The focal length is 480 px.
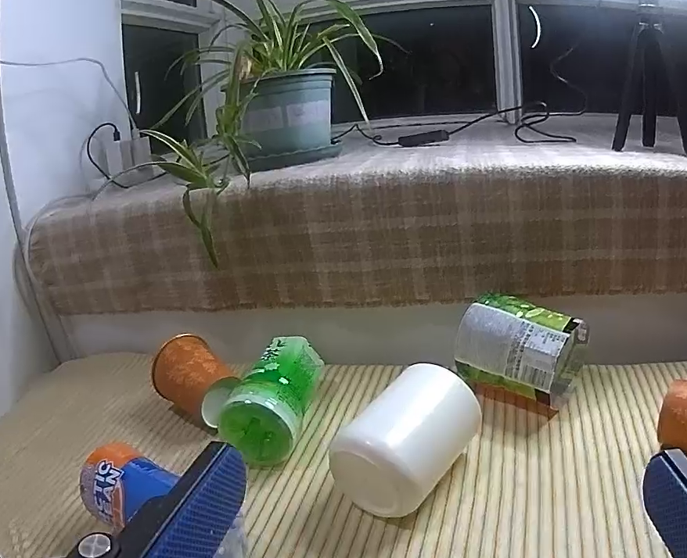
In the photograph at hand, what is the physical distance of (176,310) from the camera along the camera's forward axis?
0.55 meters

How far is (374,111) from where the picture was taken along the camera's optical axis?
3.866 ft

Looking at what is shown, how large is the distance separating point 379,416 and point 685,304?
13.42 inches

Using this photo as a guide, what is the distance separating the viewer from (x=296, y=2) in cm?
106.9

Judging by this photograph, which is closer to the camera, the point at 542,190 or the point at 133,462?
the point at 133,462

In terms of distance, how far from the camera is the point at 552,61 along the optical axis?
1.00m

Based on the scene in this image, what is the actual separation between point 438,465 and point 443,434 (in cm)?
2.1

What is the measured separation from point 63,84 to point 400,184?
60.1 centimetres

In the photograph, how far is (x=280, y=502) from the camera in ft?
1.07

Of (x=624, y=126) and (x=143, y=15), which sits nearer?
(x=624, y=126)

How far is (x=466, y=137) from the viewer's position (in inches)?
23.89

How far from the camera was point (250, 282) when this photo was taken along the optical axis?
1.671ft

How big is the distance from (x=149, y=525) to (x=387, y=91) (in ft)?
3.94

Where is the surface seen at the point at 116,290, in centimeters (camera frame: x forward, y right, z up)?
(56.2, -29.0, -1.1)

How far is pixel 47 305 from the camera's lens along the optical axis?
24.01 inches

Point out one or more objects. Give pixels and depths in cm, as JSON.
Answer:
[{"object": "green cup", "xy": [269, 412], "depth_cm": 34.5}]

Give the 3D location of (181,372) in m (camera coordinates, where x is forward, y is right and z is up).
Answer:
(0.420, -0.151, -0.082)

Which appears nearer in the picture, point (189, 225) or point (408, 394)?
point (408, 394)
